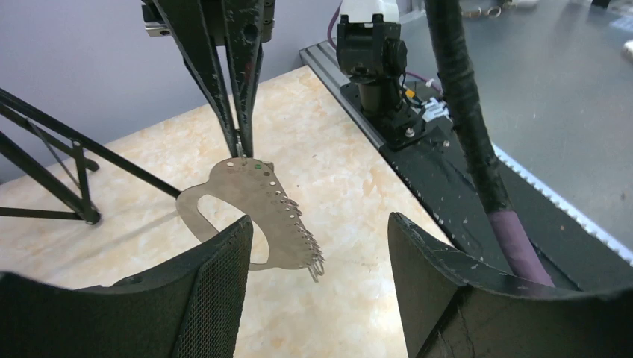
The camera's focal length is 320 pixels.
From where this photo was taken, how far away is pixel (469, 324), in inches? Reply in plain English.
Pixel (469, 324) sits 2.6 in from the camera.
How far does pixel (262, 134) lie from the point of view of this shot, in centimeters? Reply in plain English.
In camera coordinates, pixel (262, 134) has a depth of 56.2 cm.
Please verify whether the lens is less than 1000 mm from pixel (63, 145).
yes
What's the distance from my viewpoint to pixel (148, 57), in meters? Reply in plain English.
The camera is separated from pixel (148, 57) by 0.634 m.
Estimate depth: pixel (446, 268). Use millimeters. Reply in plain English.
The distance from the camera to pixel (446, 268) is 87 mm.
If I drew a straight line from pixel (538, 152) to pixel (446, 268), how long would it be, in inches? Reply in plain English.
A string stretched from pixel (538, 152) to pixel (446, 268) would measure 15.8 in.
